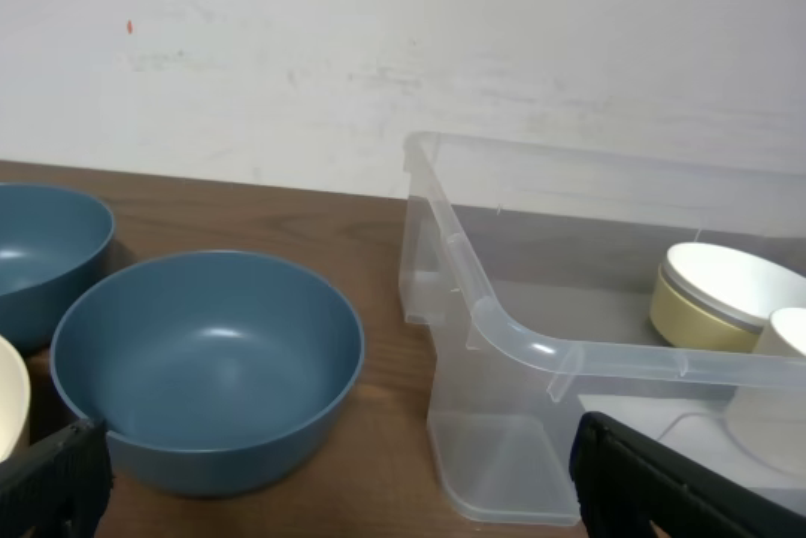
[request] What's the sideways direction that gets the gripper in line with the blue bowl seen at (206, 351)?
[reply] left
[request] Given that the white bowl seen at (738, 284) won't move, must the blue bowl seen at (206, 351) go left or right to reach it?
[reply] right
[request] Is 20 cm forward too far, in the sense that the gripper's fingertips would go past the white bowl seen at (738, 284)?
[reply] no
